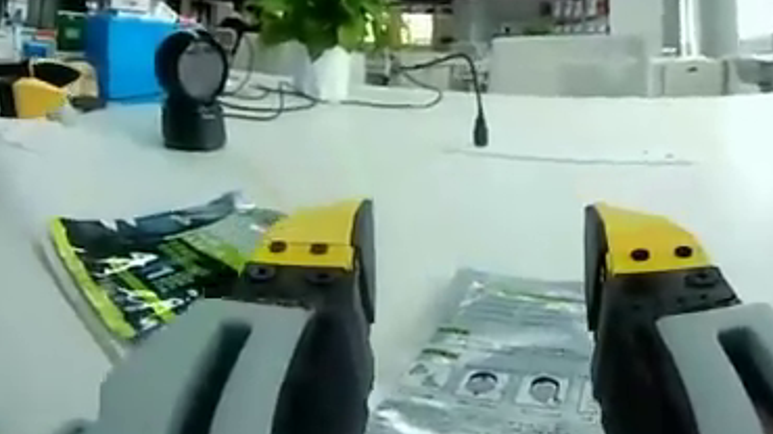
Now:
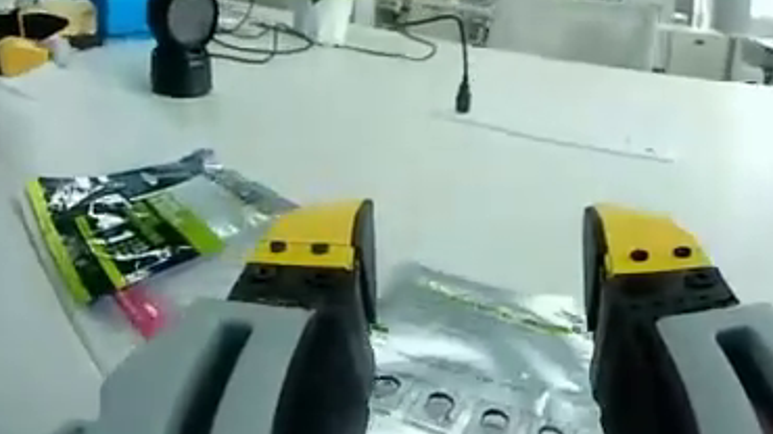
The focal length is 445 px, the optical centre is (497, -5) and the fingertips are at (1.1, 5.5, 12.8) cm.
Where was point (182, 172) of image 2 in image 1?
[214, 213]
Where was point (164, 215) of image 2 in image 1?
[203, 251]
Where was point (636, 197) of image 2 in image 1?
[640, 204]
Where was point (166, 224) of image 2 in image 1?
[207, 259]
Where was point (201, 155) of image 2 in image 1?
[232, 197]
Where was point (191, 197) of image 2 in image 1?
[228, 234]
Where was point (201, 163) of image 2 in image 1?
[233, 204]
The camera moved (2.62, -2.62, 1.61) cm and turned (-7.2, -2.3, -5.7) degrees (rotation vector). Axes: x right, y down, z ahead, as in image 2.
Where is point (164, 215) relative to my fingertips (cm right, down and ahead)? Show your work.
Same point in image 1: (203, 251)
Lens distortion: too large to triangulate
Depth ≈ 16.9 cm
Right of the camera ≈ -18.4 cm
Down from the camera ≈ 12.2 cm
Offset = (right, down, depth) − fingertips = (-18.4, 12.2, 16.9) − (1.1, 5.5, 12.8) = (-19.5, 6.7, 4.1) cm
Between the fingers? no
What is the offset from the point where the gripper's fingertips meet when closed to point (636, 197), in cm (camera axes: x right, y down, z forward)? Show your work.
Same point in image 1: (640, 204)
Lens distortion: too large to triangulate
Depth ≈ 32.5 cm
Right of the camera ≈ 11.3 cm
Down from the camera ≈ 16.6 cm
Offset = (right, down, depth) − fingertips = (11.3, 16.6, 32.5) − (1.1, 5.5, 12.8) = (10.2, 11.1, 19.7) cm
Between the fingers? no
